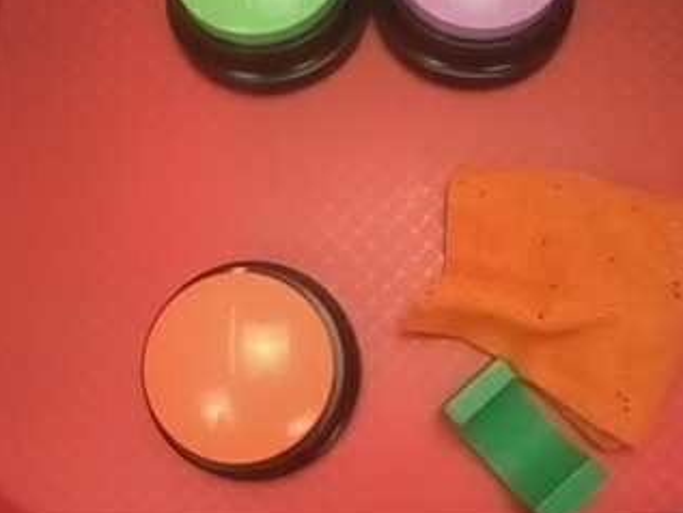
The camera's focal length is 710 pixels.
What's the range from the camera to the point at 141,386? About 28.8 cm from the camera.
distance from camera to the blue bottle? This photo doesn't show any blue bottle.
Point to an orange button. 244,369
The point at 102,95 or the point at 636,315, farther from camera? Probably the point at 102,95.
